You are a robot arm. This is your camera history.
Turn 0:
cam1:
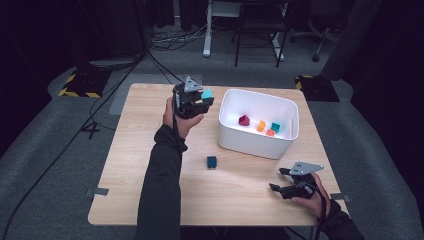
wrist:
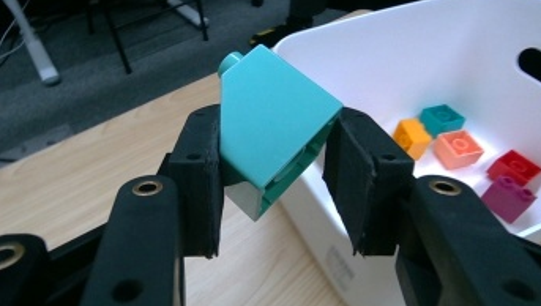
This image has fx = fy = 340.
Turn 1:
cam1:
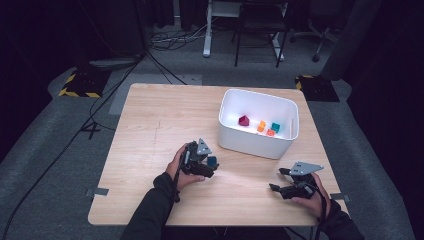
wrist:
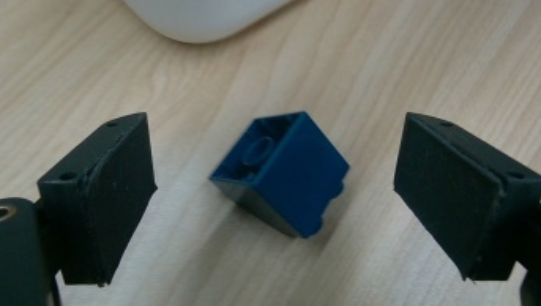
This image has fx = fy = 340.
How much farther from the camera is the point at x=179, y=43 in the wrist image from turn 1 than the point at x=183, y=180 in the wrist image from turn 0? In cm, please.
9.0
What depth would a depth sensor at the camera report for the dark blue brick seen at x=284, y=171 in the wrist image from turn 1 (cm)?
10.8
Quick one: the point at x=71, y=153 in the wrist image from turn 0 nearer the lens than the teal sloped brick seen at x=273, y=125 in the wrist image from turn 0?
nope
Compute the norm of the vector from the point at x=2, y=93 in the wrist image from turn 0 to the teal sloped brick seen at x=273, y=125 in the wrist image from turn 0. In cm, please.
175.5
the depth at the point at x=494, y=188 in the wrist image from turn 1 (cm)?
7.1
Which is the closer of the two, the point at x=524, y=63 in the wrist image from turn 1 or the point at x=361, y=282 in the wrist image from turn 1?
point at x=361, y=282 in the wrist image from turn 1
